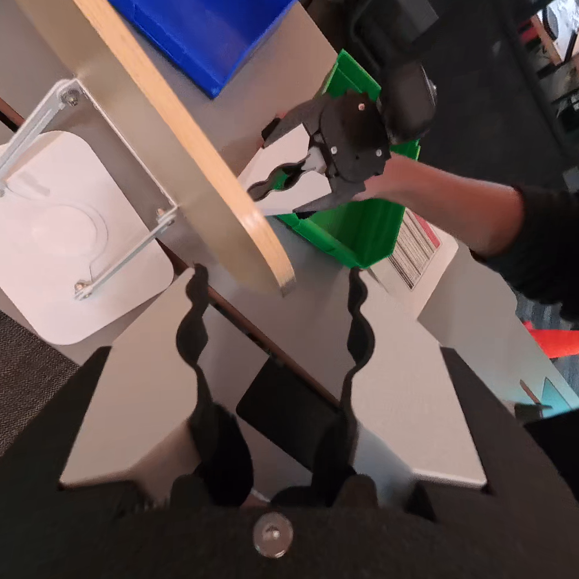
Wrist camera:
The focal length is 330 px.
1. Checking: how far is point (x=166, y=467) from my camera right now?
Around 2.5 inches.
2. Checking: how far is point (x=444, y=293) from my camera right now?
Around 29.6 inches.
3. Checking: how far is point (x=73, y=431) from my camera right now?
Around 2.6 inches.
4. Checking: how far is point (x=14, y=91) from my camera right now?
Around 15.2 inches.
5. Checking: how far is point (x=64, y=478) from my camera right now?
Around 2.2 inches.
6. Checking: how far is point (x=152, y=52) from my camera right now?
Around 19.4 inches.
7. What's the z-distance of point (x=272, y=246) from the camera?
5.3 inches from the camera.
